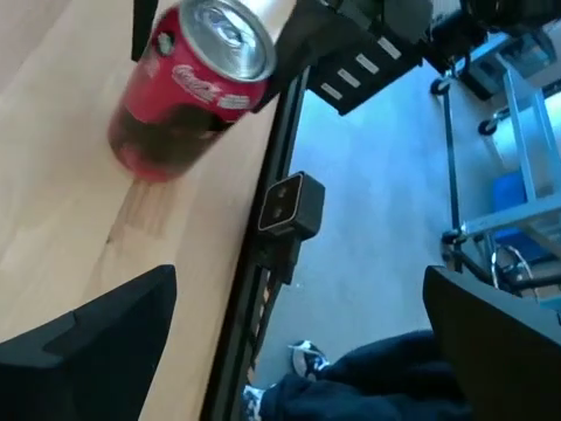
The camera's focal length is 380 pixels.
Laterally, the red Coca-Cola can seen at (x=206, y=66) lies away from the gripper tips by 37 millimetres left.
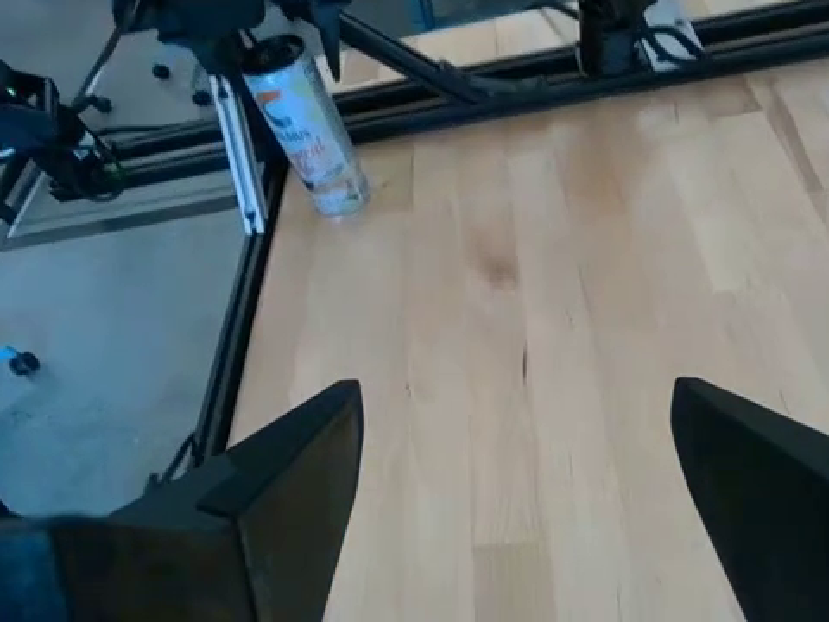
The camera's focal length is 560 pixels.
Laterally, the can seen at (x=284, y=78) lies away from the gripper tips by 152 millimetres left.
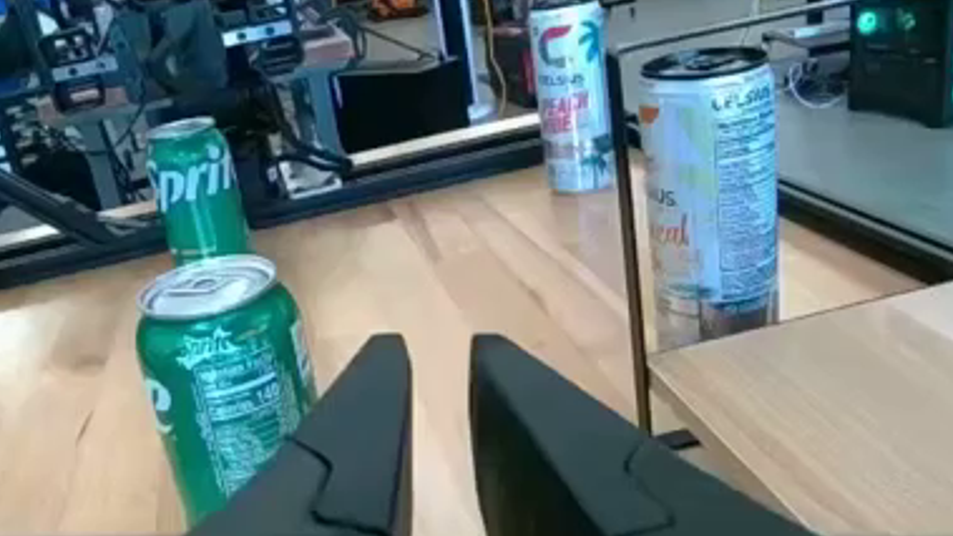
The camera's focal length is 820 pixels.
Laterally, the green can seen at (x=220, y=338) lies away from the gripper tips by 59 millimetres left.
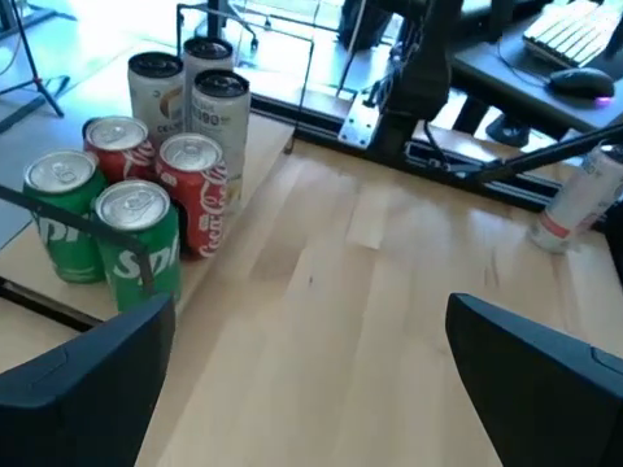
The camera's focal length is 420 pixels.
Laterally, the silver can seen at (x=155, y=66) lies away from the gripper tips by 120 millimetres left.
